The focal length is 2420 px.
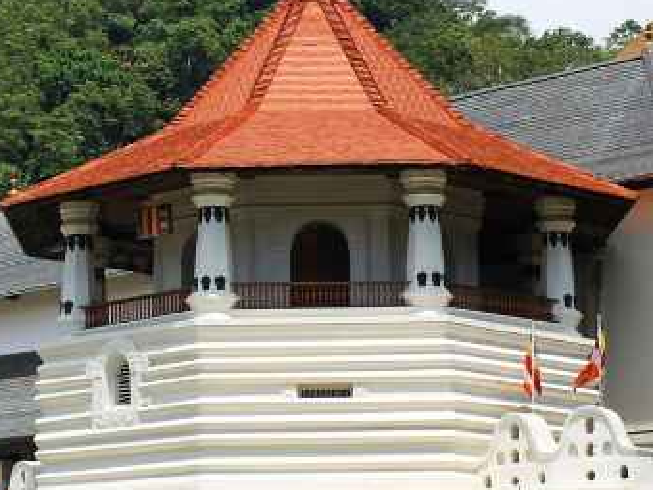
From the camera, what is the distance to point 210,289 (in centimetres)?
3058

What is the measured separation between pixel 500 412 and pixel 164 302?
4.61 meters

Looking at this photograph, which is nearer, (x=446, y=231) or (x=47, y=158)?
(x=446, y=231)

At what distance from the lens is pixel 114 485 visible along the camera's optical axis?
31266 mm

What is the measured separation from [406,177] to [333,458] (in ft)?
12.0

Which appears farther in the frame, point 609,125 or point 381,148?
point 609,125

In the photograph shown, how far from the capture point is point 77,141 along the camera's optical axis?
7920cm

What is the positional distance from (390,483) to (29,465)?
20.6 feet

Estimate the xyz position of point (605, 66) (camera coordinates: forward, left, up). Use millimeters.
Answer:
(39938, -4615, 2950)

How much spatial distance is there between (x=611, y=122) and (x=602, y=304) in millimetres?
3387

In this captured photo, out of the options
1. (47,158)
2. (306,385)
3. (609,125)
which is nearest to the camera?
(306,385)

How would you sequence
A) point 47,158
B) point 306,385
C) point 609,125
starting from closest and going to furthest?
1. point 306,385
2. point 609,125
3. point 47,158

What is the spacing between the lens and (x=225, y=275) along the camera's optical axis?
100ft

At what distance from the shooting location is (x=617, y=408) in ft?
117

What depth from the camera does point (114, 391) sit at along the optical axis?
3183 cm

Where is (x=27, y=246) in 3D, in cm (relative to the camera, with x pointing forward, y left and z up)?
(3617, 445, -3)

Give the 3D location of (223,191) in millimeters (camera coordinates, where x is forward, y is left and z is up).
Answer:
(30599, 1296, 678)

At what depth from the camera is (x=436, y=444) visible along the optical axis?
30.1m

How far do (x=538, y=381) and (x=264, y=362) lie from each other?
359 cm

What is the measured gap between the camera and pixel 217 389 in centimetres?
3029

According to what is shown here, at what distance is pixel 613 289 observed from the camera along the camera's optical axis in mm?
35942

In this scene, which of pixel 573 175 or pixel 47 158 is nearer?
pixel 573 175

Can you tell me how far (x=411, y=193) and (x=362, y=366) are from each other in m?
2.28
